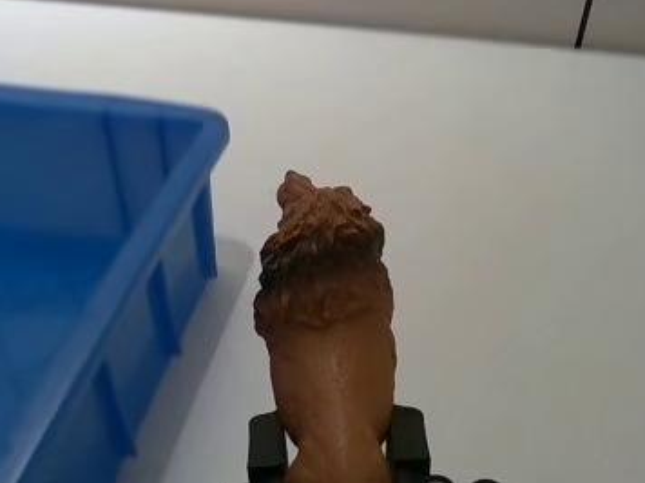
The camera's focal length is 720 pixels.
Input: Find the tabletop. Give the pixel, then the depth in cm.
Output: 609,270, 32.7 centimeters
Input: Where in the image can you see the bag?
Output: This photo doesn't show any bag.
Input: Tell me the distance from the viewpoint to the surface at 459,274. In cm, please. Answer in a sentence.
Output: It's about 32.3 centimeters away.
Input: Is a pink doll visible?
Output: No.
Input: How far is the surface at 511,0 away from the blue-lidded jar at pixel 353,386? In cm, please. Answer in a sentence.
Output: This photo doesn't show any blue-lidded jar.
